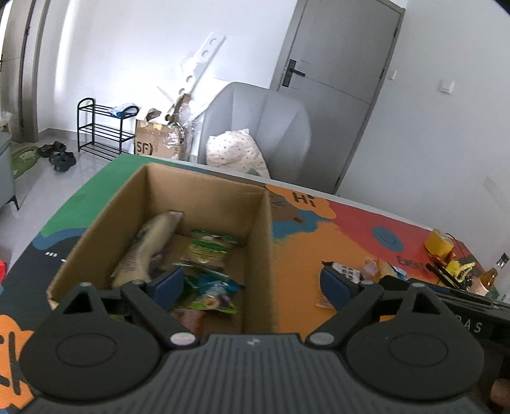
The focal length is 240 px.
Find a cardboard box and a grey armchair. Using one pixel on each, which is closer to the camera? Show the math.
Cardboard box: at (220, 206), depth ≈ 29.2 cm
Grey armchair: at (277, 121), depth ≈ 100.4 cm
Comparison: 29.2 < 100.4
Closer: cardboard box
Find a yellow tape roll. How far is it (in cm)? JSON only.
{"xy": [440, 245], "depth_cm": 46.8}
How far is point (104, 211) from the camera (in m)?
0.179
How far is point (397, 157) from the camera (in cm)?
130.9
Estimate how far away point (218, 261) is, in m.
0.266
